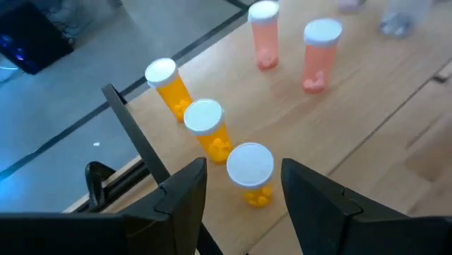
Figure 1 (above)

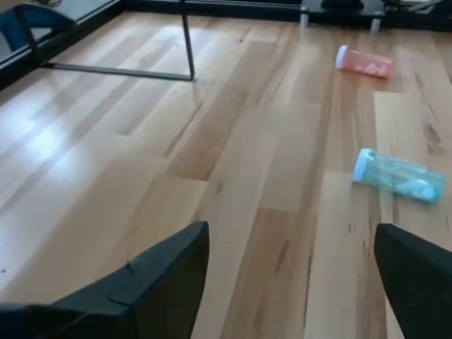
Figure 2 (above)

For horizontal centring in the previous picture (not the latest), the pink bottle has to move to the left.
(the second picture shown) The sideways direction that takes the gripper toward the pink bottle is right.
